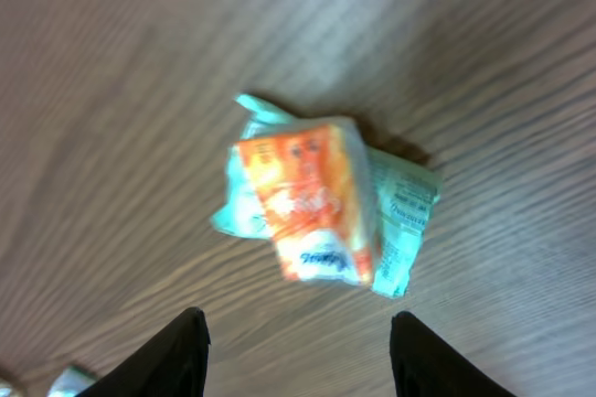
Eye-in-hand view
Relative to the gripper, the teal packet is on the right.
From the hand camera's perspective, the orange snack bag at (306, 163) is offset from the gripper centerline by 2 cm up.
The fingertips would draw level with the teal packet after a forward move of 8 cm.
